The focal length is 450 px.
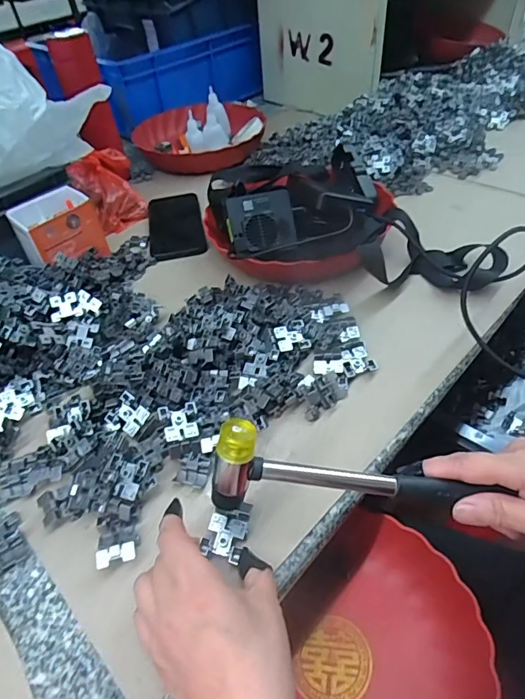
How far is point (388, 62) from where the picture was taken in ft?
3.381

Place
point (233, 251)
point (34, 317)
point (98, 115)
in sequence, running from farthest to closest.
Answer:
point (98, 115) → point (233, 251) → point (34, 317)

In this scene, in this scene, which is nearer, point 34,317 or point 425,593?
point 425,593

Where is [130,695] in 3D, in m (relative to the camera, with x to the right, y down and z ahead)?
(-0.083, 0.217, 0.281)

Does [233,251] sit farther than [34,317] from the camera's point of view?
Yes

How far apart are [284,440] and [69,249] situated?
37.1 cm

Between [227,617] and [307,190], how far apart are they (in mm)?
482

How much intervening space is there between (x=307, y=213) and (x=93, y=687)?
1.597ft

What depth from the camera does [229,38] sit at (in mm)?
974

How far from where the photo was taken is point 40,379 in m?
0.459

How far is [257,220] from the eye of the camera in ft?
1.720

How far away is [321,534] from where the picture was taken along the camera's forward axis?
341 millimetres

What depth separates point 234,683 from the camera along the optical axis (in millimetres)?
229

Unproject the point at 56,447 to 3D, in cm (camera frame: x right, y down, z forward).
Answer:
(-18.0, 8.6, 39.2)

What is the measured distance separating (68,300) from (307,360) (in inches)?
10.69

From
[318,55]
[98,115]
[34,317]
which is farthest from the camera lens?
[318,55]

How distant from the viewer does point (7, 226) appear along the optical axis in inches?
21.84

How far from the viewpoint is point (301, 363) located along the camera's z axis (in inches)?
18.23

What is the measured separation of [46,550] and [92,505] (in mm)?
52

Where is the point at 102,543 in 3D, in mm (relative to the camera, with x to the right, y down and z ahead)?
(-121, 147, 340)

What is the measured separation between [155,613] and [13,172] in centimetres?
51.6

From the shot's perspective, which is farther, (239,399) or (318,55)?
(318,55)

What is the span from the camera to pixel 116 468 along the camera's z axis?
36.3 cm
